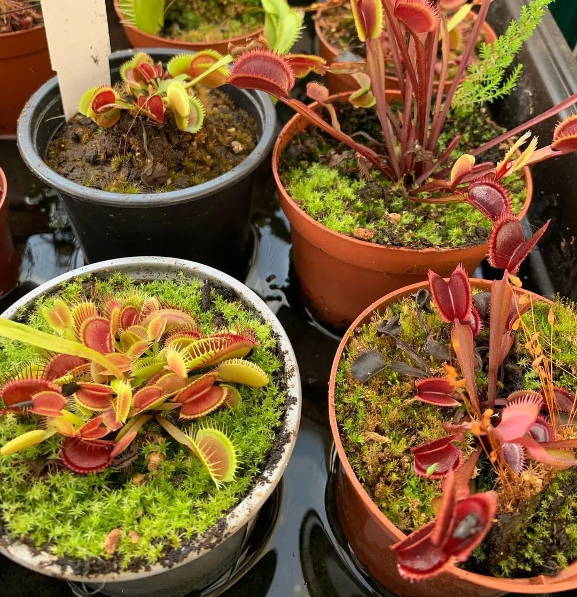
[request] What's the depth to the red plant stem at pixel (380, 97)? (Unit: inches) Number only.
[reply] 12.2
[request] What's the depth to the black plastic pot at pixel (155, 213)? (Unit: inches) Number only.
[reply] 11.7
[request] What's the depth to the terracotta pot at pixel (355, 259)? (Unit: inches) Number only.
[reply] 11.7
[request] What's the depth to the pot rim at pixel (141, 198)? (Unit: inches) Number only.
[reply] 11.4
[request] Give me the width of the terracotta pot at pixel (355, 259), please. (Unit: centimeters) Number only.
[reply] 8.9
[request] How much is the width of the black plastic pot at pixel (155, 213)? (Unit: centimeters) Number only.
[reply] 8.8
